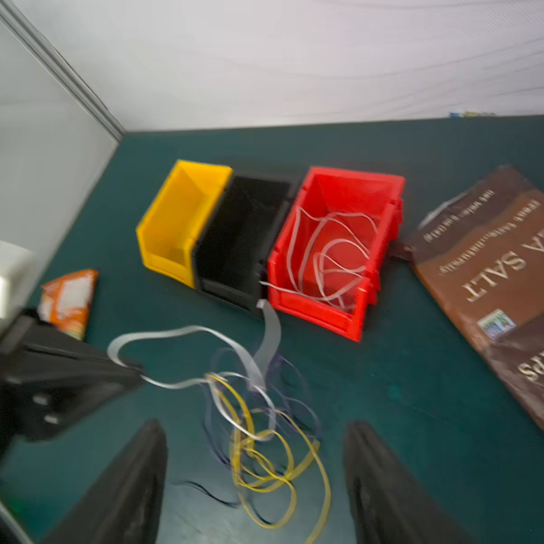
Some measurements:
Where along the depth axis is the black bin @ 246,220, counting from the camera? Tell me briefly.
I'd say 52.0 cm.
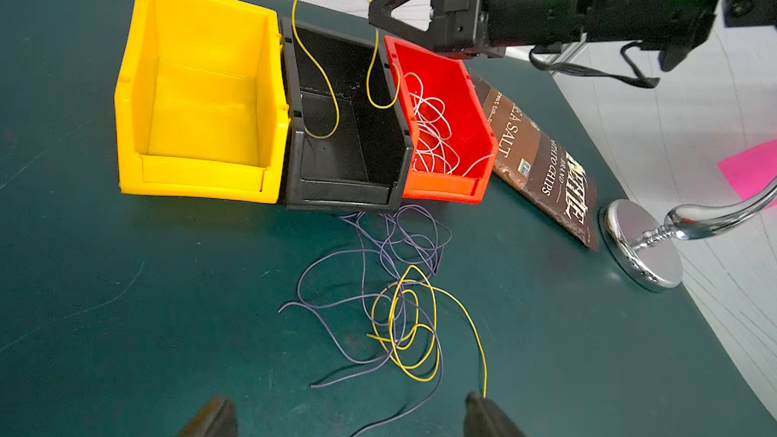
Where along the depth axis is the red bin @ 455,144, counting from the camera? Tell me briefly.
I'd say 44.2 cm.
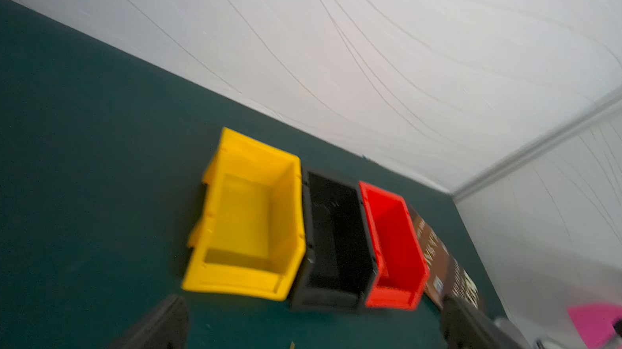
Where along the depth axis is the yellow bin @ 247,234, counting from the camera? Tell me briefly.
I'd say 37.2 cm.
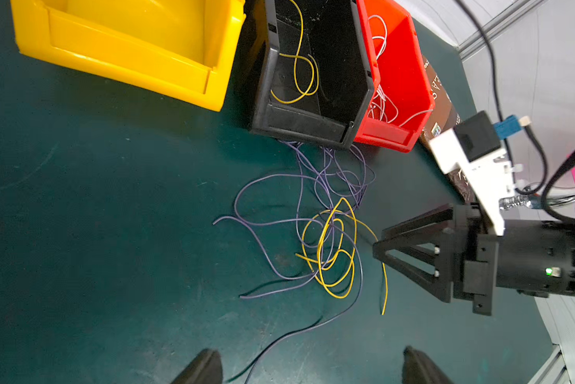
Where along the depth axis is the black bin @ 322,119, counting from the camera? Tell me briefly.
I'd say 26.2 cm.
